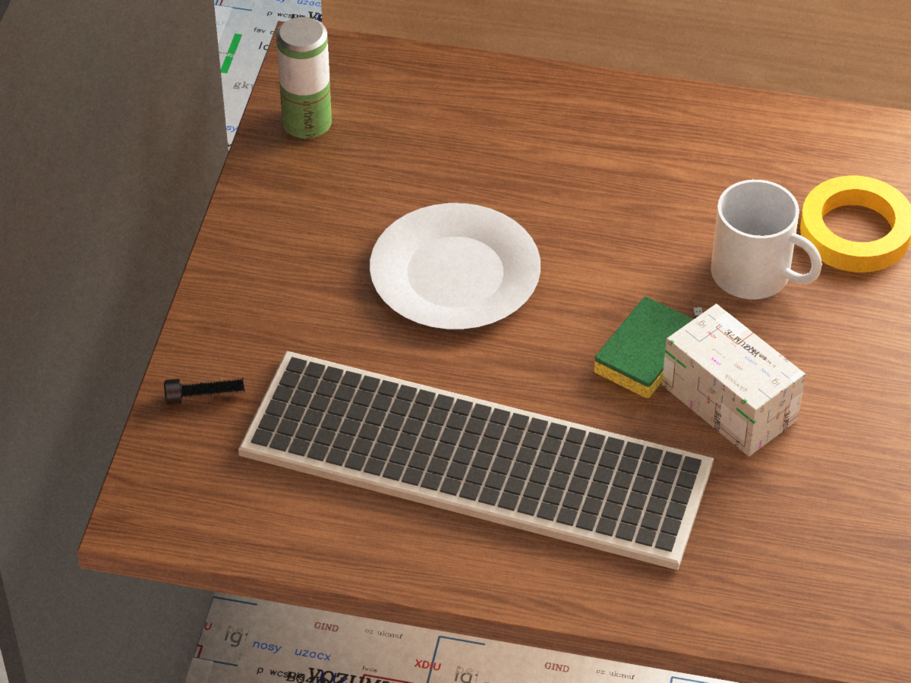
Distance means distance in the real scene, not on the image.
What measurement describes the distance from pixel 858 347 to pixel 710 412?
185mm

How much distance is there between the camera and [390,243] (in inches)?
100.83

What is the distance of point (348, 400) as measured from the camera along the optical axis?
7.937 feet

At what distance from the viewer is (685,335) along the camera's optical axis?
2401 millimetres

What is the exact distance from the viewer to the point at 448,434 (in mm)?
2392

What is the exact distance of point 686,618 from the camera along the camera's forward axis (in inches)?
89.53

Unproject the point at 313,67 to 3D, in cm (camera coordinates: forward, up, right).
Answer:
(259.7, 28.5, -14.7)

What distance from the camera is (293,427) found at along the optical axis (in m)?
2.397

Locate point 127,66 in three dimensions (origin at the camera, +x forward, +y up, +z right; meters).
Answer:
(2.515, 0.277, -0.330)

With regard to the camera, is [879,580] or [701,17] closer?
[879,580]

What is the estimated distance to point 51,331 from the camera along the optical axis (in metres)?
2.399

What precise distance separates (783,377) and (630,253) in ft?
0.886

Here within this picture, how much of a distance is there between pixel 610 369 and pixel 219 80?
0.702 m

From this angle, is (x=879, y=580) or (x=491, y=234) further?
(x=491, y=234)

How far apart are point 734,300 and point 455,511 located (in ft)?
1.279

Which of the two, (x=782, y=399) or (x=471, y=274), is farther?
(x=471, y=274)

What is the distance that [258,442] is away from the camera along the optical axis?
238.6 centimetres

